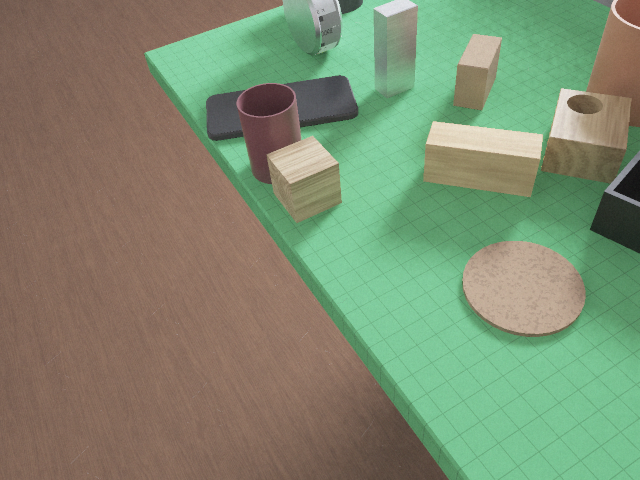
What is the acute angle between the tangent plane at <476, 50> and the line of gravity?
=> 90 deg
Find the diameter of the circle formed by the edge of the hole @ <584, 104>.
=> 3 cm
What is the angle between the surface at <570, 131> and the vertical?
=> 90 deg
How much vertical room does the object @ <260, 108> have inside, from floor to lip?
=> 7 cm
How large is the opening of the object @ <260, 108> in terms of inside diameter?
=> 5 cm
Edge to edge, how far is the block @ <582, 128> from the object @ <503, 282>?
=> 9 cm
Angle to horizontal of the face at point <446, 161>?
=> 90 deg
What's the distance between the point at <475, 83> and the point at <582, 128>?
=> 12 cm
